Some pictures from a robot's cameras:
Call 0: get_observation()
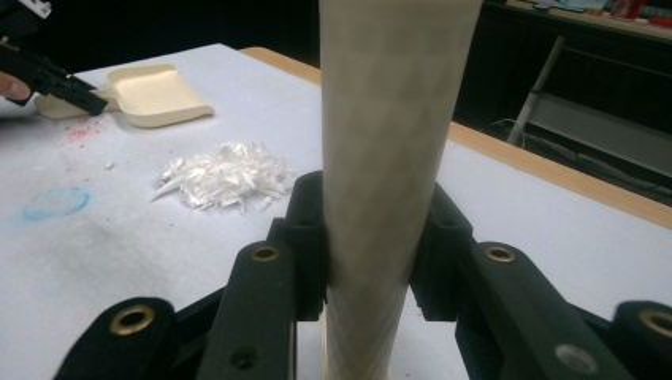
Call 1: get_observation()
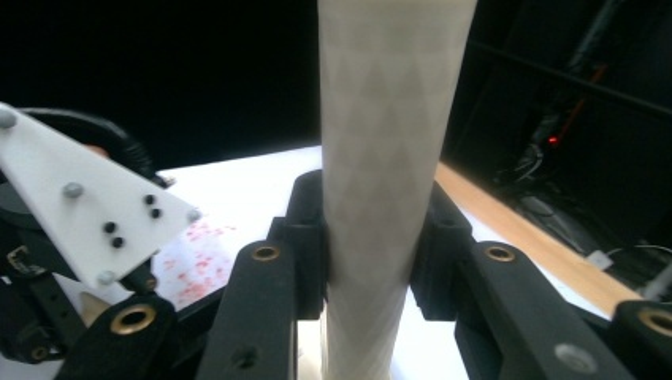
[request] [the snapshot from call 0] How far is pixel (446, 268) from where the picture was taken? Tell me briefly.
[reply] About 8 centimeters from the camera.
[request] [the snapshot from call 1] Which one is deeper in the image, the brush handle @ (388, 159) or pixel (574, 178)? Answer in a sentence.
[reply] Pixel (574, 178) is deeper.
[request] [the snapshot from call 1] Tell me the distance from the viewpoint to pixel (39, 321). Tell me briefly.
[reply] About 16 centimeters.
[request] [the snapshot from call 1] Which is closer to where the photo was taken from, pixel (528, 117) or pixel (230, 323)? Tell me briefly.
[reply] Closer: pixel (230, 323)
